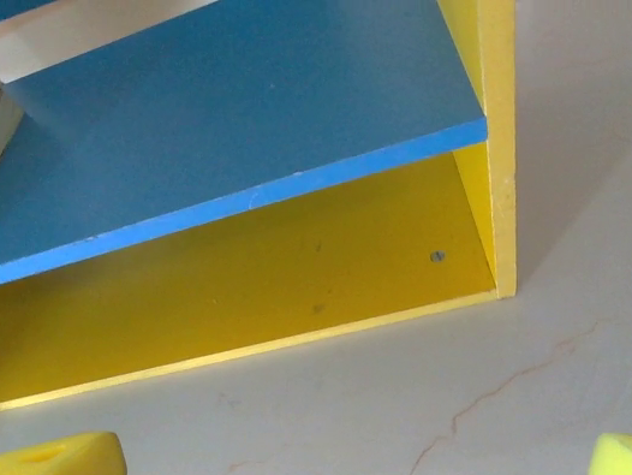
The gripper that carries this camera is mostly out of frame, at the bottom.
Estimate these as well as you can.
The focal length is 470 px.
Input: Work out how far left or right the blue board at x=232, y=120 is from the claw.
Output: left: 61 millimetres
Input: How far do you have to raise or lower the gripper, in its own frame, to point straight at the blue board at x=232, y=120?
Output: up: 42 millimetres
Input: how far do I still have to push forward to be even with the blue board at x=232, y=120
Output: 176 millimetres
